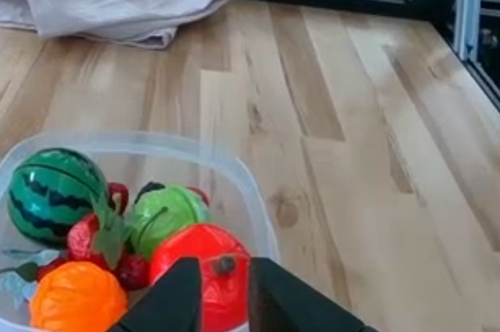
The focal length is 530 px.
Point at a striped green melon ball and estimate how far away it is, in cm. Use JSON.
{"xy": [56, 187], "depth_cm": 30.7}
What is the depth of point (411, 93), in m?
0.566
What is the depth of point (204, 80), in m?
0.538
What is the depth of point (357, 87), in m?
0.563
